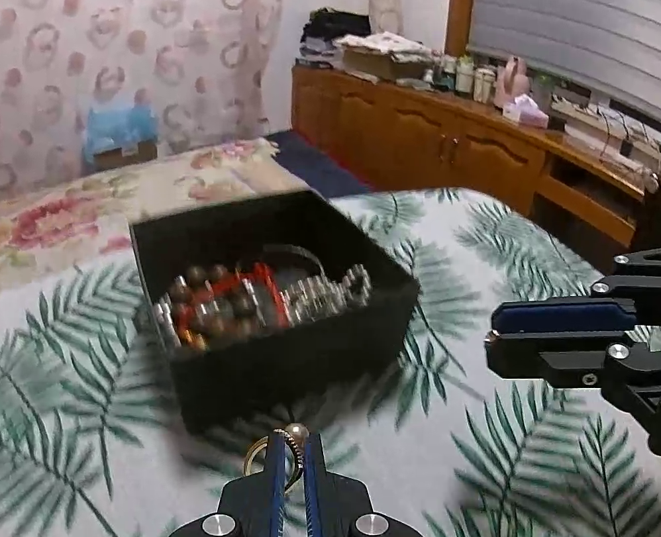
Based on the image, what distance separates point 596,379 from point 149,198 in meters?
1.13

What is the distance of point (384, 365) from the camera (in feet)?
0.75

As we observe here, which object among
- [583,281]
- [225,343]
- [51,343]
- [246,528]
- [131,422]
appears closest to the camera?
[246,528]

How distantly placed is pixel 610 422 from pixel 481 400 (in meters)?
0.10

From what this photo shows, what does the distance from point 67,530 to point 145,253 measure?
171 mm

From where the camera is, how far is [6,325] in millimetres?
221

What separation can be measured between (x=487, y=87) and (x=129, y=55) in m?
1.62

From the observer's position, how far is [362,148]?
187.6cm

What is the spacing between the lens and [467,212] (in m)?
0.42

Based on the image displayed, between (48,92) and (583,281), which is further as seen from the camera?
(48,92)

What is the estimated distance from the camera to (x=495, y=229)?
40.1 centimetres

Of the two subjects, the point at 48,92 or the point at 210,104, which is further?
the point at 210,104

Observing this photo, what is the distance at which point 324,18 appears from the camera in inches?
74.39

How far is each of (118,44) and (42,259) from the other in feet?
4.48

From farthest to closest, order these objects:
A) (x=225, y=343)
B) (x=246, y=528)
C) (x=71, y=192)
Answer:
(x=71, y=192) > (x=225, y=343) > (x=246, y=528)

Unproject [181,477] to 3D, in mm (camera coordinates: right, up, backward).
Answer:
(-67, -93, -158)

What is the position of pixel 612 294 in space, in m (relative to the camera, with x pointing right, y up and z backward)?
(0.116, -0.005, -0.139)

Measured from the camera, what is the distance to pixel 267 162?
4.280ft

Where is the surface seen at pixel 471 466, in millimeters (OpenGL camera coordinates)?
(73, -96, -179)

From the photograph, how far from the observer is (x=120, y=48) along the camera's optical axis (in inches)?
61.74

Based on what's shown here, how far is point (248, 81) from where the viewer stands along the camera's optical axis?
6.565 feet

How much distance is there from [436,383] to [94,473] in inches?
7.49

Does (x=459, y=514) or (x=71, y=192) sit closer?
(x=459, y=514)
